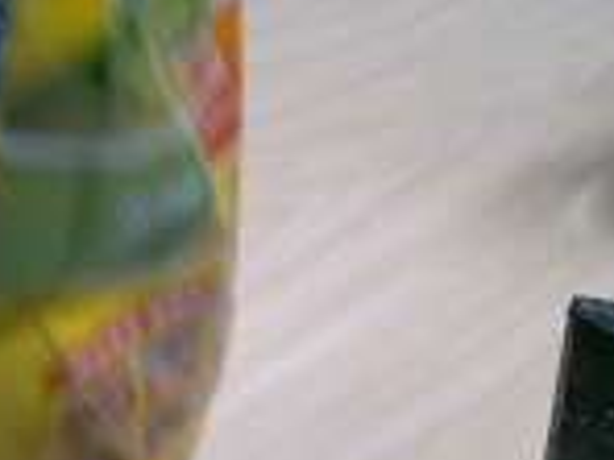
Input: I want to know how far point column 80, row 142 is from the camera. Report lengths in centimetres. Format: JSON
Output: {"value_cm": 10.9}
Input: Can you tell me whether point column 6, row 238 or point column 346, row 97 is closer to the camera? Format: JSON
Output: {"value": "point column 6, row 238"}
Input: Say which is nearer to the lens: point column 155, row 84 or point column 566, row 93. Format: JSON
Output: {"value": "point column 155, row 84"}
